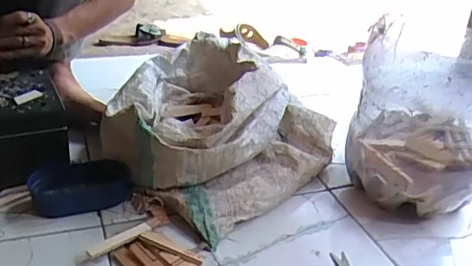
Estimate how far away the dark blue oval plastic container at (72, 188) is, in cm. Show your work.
Opposite edges: (30, 193), (130, 179)
True span ~ 16.7 cm
Apparent span = sqrt((130 - 30)**2 + (193 - 179)**2) = 101 px
Focal length ~ 500 px
Distance = focal length * true span / apparent span = 500 * 16.7 / 101 = 82.7 cm
